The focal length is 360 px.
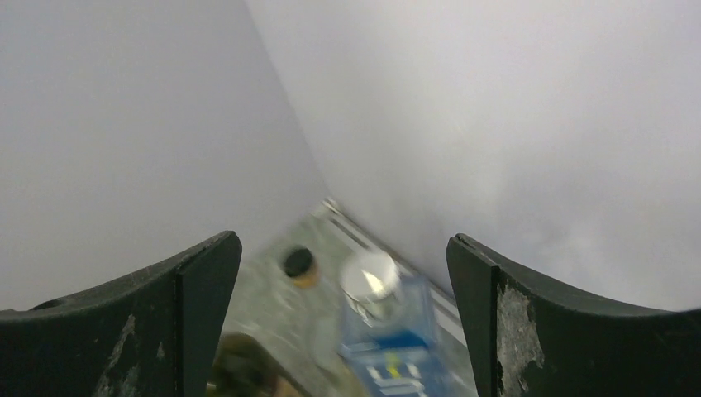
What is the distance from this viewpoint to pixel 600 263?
282 mm

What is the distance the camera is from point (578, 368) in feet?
0.205

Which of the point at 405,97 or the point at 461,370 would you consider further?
the point at 461,370

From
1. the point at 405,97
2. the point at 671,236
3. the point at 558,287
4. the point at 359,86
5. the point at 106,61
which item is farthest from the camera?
the point at 106,61

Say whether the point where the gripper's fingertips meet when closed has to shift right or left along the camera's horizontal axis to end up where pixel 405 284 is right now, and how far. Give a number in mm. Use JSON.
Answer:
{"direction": "right", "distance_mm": 36}

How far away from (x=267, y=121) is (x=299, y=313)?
0.318 meters

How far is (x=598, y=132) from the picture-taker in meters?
0.221

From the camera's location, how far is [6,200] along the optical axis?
17.29 inches

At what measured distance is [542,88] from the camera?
0.762 ft

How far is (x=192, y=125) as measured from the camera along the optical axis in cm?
53.4

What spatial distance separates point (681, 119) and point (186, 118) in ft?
1.788

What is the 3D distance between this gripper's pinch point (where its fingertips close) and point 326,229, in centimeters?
54.3

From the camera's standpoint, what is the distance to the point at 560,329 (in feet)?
0.221

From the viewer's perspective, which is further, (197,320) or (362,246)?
(362,246)

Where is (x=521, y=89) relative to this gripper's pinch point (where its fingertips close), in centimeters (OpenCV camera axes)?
(11.9, -9.2, 9.7)

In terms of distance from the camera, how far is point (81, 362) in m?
0.064

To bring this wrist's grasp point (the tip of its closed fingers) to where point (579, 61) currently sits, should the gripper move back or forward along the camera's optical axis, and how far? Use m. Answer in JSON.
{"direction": "forward", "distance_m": 0.055}

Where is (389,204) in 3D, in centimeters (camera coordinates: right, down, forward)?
(4.9, 1.2, 53.8)

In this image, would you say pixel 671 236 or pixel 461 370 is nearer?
pixel 671 236

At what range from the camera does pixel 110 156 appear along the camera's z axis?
48.6cm

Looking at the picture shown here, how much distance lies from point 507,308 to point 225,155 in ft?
1.842

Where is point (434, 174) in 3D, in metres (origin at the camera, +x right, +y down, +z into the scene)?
(0.085, -0.025, 0.393)

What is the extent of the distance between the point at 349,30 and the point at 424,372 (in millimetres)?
315

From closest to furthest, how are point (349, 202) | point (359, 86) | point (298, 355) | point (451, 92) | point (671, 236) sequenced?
point (671, 236)
point (451, 92)
point (359, 86)
point (298, 355)
point (349, 202)

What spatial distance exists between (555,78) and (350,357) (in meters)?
0.214

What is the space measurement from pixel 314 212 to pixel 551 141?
0.540 m

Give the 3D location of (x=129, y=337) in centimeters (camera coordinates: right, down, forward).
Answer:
(-5.0, 3.1, 7.8)
